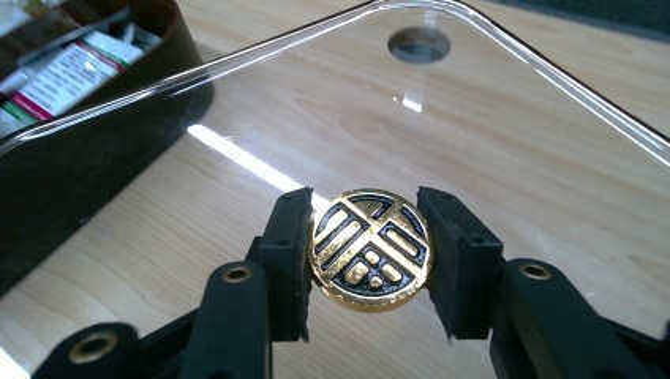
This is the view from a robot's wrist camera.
<question>Which one is less deep in the scene, point (432, 38) or point (653, 303)?</question>
<answer>Point (653, 303) is closer.</answer>
<question>Which one is less deep in the scene, point (304, 273) or point (111, 144)?</question>
<answer>Point (304, 273) is closer.</answer>
<question>Which one is less deep in the scene, point (648, 299) or point (561, 22)?</question>
<answer>Point (648, 299) is closer.</answer>
